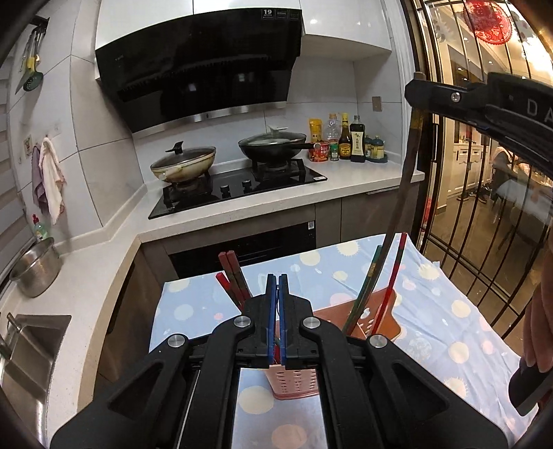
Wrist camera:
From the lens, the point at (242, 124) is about 112.2 centimeters away.
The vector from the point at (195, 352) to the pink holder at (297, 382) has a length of 21.5 centimeters.
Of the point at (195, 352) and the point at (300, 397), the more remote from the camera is the point at (300, 397).
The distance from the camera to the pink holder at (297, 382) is 21.2 centimeters.
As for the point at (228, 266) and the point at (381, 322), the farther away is the point at (381, 322).
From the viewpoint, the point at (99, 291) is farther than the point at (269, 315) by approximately 30.3 centimeters.
